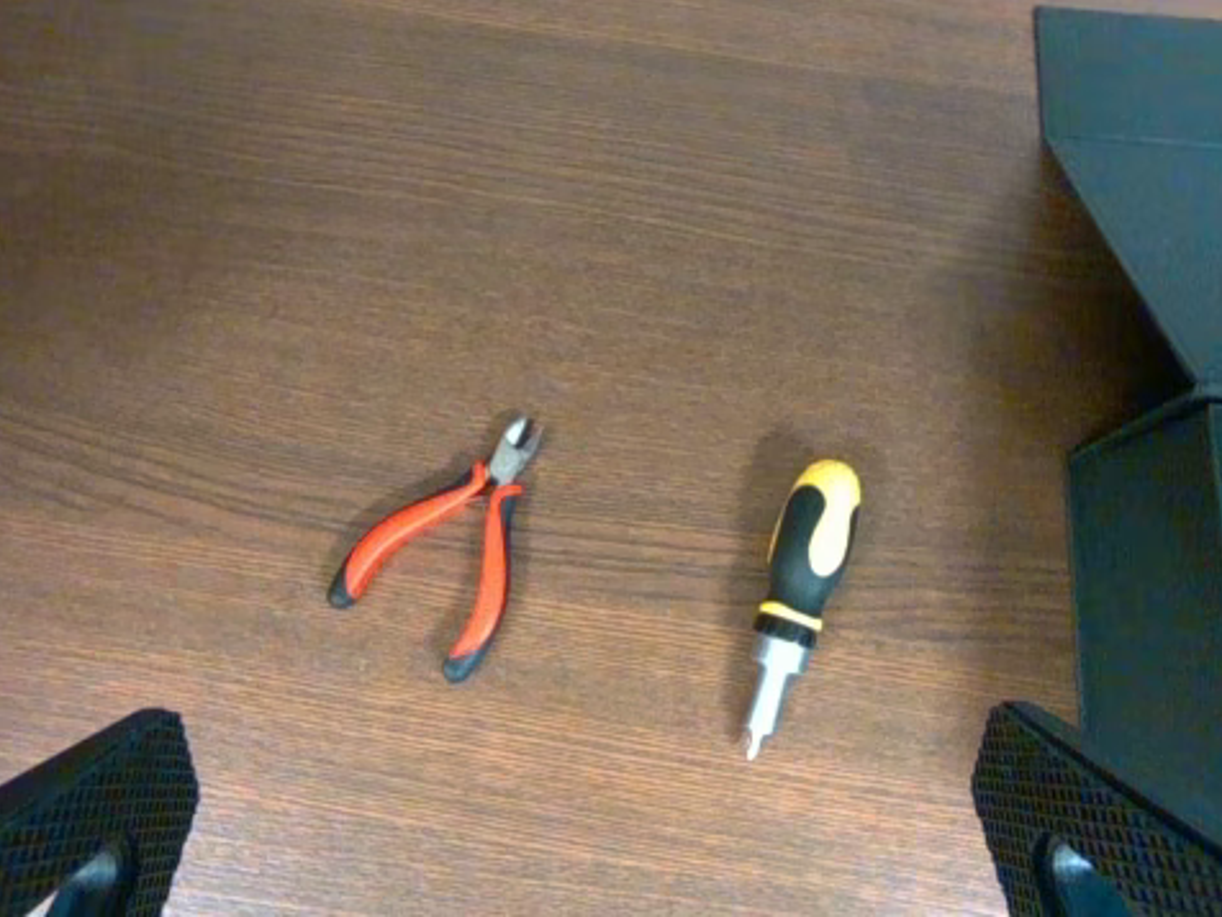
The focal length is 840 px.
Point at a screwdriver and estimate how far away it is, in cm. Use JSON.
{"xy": [812, 535], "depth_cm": 32.1}
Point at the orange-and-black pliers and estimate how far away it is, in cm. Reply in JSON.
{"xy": [494, 471], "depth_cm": 34.7}
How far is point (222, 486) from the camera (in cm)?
35.4
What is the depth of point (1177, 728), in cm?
28.0
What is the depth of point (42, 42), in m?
0.418
